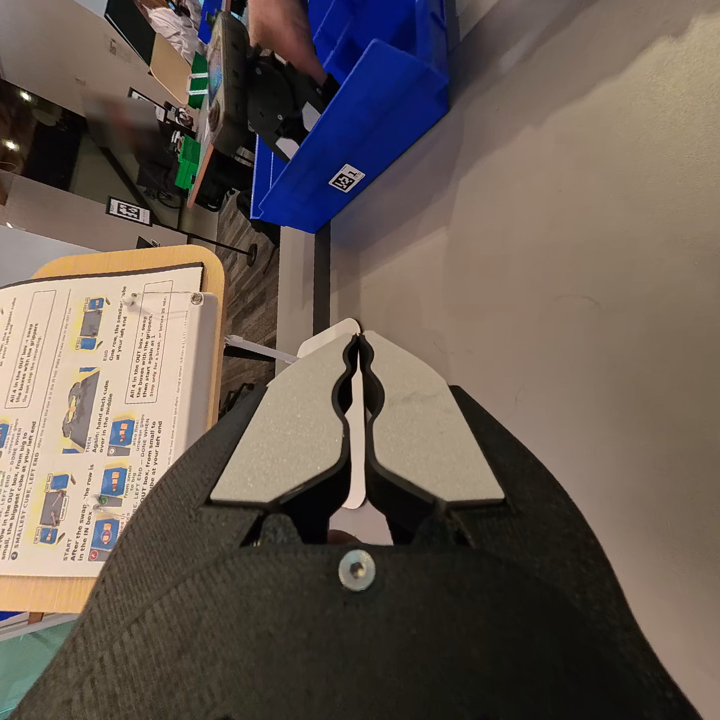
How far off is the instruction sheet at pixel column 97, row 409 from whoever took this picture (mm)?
289 mm
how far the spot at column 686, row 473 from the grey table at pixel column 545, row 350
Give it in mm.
91 mm
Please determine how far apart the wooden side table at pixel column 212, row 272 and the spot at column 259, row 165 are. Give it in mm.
257 mm
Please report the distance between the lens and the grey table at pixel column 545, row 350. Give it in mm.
206 mm
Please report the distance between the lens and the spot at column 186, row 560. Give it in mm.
53 mm
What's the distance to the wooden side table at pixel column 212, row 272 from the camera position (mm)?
315 mm
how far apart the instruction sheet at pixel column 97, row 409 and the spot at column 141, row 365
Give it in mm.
57 mm
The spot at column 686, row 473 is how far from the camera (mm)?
149 mm
